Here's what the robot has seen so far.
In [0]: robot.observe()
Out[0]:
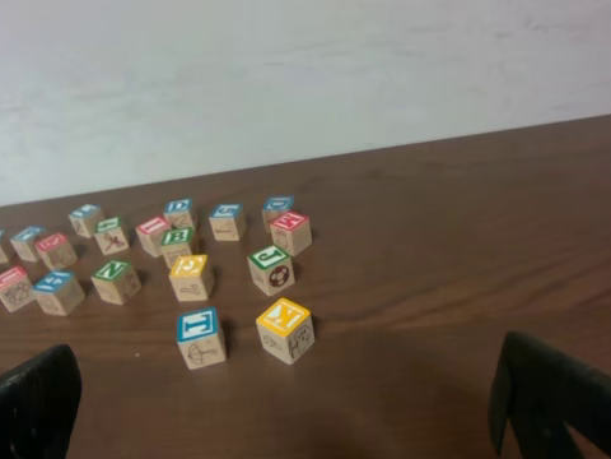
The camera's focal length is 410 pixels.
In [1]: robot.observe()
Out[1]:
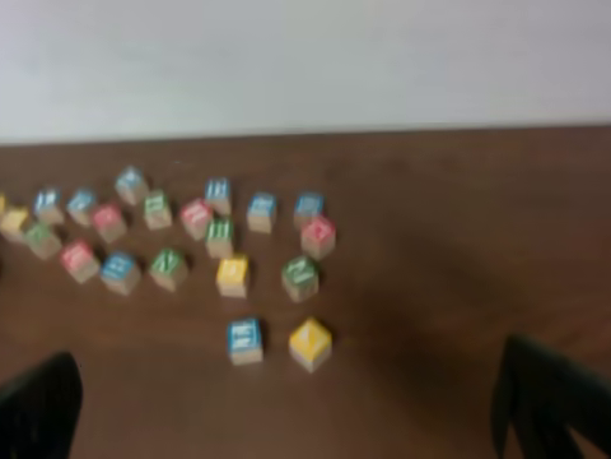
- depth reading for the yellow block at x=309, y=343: 0.393 m
